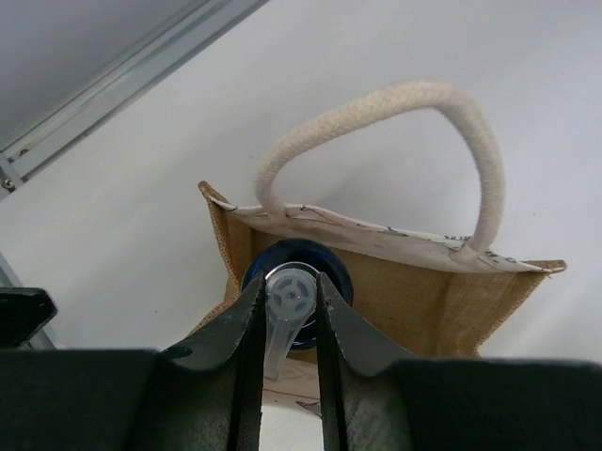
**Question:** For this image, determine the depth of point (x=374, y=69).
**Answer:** 40.3 centimeters

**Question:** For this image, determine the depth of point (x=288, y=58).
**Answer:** 40.9 centimeters

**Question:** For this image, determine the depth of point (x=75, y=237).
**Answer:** 38.0 centimeters

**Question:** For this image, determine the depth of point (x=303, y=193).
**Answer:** 38.2 centimeters

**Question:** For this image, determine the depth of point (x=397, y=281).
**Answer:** 35.9 centimeters

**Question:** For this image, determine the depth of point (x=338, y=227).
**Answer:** 24.9 centimeters

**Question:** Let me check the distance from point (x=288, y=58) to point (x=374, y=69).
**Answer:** 9.7 centimeters

